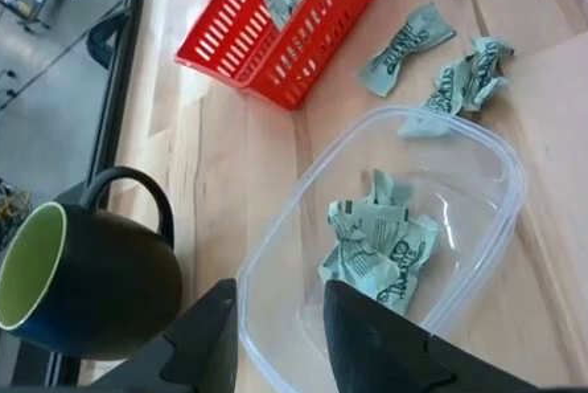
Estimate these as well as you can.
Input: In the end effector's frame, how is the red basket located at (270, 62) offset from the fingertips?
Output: Right by 0.3 inches / up by 2.3 inches / forward by 8.0 inches.
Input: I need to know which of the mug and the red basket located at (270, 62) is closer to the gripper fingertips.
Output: The mug.
